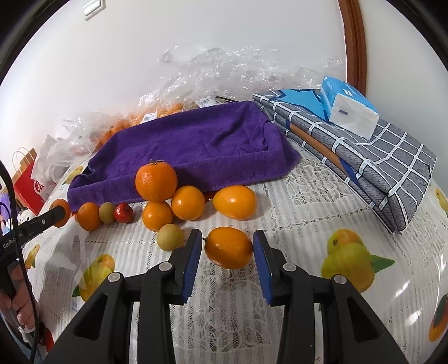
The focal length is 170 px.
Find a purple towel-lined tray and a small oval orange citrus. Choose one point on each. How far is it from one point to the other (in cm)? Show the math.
Purple towel-lined tray: at (195, 146), depth: about 26.7 cm
Small oval orange citrus: at (228, 251), depth: about 10.3 cm
Gap across the image: about 12.1 cm
Depth gap = 26.7 - 10.3 = 16.4 cm
Distance = sqrt(gap across the image^2 + depth gap^2) = sqrt(12.1^2 + 16.4^2) = 20.4 cm
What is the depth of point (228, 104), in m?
0.315
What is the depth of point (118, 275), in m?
0.062
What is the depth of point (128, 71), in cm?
36.9
